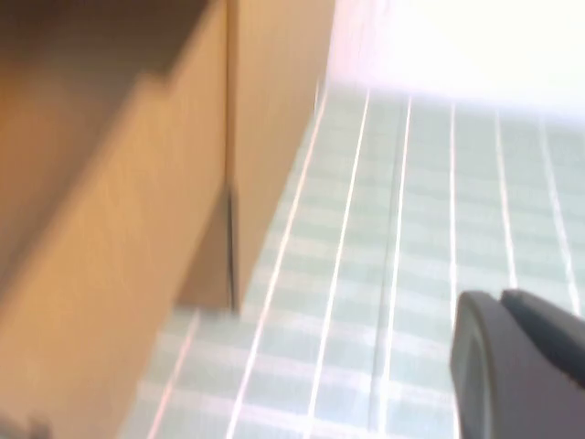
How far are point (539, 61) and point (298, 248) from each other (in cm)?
32.4

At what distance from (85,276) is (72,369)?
1.12 inches

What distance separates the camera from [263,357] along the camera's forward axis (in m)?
0.388

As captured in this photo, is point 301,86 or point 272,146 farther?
point 301,86

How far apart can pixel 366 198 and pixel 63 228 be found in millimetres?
389

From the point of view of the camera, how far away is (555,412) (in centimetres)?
7.0

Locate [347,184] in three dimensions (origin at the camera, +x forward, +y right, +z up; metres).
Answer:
(0.519, 0.059, 0.039)

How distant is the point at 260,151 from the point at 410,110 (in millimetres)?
303

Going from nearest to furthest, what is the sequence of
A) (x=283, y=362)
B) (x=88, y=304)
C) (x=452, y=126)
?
(x=88, y=304), (x=283, y=362), (x=452, y=126)

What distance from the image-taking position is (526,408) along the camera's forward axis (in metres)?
0.071

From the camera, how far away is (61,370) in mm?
157

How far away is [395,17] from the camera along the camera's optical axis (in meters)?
0.559

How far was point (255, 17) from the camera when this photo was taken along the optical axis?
28.0 cm

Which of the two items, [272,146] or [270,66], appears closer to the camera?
[270,66]

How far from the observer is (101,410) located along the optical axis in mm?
193

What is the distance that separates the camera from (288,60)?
0.385 meters

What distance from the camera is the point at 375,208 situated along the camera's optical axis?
49.8 cm

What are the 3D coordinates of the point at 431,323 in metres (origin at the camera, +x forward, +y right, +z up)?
(0.416, 0.110, -0.073)

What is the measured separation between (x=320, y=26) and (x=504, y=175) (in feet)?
0.742

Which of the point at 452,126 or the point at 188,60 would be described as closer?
the point at 188,60

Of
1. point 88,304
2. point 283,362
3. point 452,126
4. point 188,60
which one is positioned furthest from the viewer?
point 452,126

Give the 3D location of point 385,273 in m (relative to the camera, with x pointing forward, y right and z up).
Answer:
(0.447, 0.081, -0.038)

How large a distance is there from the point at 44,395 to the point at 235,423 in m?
0.223
